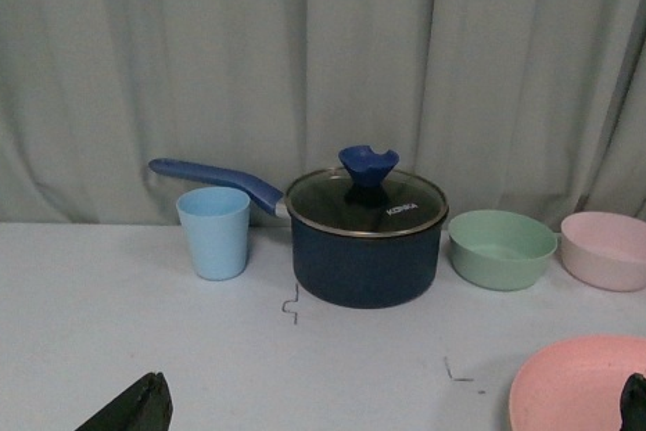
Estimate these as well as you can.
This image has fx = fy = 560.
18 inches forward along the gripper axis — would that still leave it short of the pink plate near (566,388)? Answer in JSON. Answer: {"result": false}
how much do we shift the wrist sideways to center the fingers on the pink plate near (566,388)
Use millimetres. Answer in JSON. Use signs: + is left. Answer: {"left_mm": -181}
